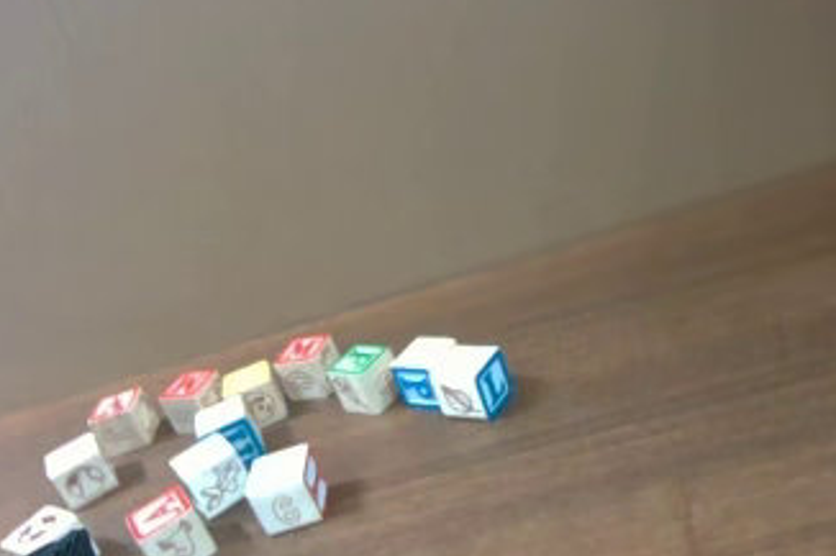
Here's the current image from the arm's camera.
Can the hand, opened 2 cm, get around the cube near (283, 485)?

no

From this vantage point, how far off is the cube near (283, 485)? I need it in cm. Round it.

about 41 cm

